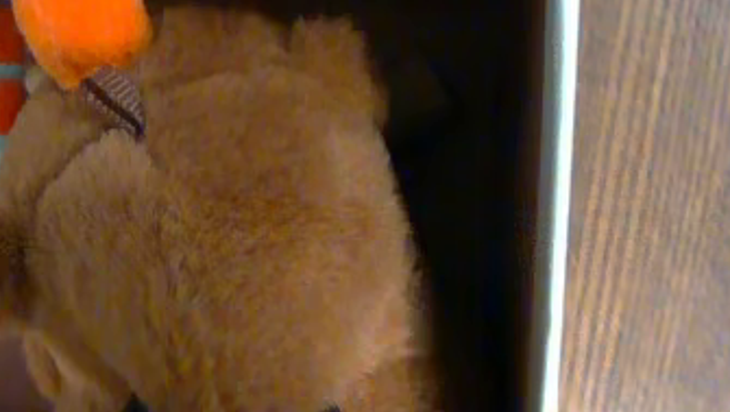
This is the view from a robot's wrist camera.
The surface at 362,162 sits 0.095m from the camera.
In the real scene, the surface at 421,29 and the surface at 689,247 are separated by 0.078m, point to point.
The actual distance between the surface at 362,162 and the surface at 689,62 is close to 0.105m.
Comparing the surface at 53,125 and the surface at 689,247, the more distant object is the surface at 689,247.
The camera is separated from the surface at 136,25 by 0.092m.
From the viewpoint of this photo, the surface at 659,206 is 0.174m away.
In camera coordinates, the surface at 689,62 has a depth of 0.168m.
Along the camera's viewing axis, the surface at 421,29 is 0.164m out.
